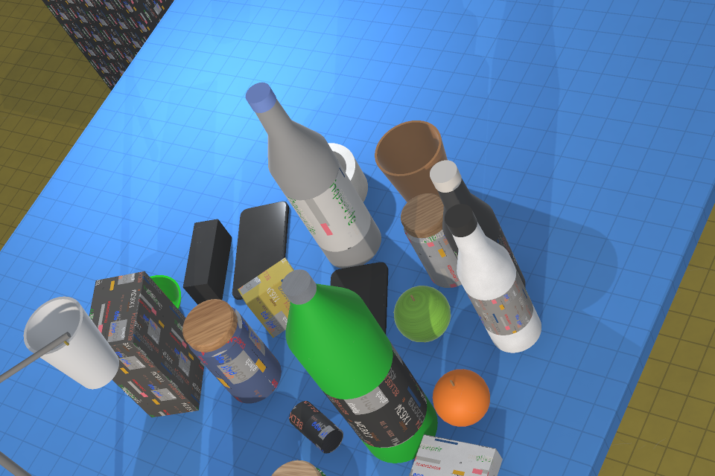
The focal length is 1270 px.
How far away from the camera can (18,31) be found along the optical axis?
3.715 m

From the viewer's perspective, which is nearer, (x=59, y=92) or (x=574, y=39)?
(x=574, y=39)

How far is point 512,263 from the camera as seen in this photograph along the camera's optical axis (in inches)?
53.23

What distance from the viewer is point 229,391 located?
4.994 ft

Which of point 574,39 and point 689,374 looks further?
point 689,374

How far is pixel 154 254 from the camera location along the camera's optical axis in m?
1.736

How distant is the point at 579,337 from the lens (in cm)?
142.6

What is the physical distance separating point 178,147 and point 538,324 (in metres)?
0.660

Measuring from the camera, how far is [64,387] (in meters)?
1.656

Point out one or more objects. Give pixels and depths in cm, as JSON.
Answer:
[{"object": "bottle", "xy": [357, 367], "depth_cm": 126.0}]

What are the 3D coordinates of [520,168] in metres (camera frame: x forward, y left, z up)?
(1.595, -0.205, 0.088)

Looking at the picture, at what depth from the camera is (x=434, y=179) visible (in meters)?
1.326

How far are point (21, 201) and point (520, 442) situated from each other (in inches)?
86.37

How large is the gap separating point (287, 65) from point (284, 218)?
292mm

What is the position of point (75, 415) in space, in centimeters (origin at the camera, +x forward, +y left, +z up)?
(162.2, 36.2, -22.8)

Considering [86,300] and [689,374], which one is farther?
[689,374]

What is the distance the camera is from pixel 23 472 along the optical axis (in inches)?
52.26

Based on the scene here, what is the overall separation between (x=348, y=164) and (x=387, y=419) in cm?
41.5
